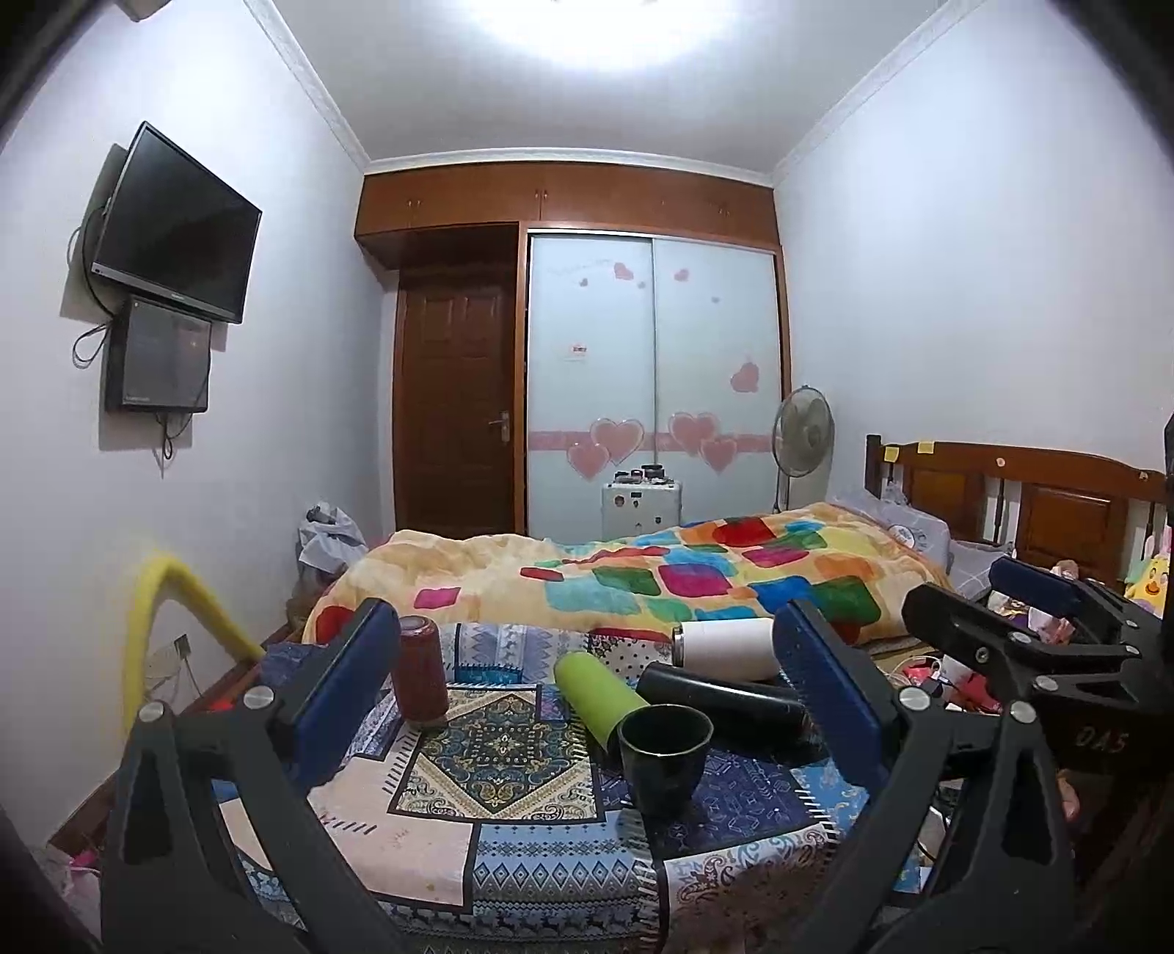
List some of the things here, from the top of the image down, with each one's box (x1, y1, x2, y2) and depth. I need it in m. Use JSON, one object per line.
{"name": "standing electric fan", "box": [772, 386, 834, 512], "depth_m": 1.932}
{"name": "white plastic bag", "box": [298, 502, 368, 576], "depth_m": 1.712}
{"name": "colorful blanket", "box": [304, 503, 946, 644], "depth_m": 0.961}
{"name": "red cylindrical can", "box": [391, 616, 448, 726], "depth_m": 0.410}
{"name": "white paper roll", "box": [677, 618, 781, 681], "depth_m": 0.496}
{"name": "green cylinder", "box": [554, 651, 649, 757], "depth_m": 0.411}
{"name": "black cylinder", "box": [637, 663, 810, 747], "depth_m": 0.375}
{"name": "black cup", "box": [617, 704, 713, 816], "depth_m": 0.333}

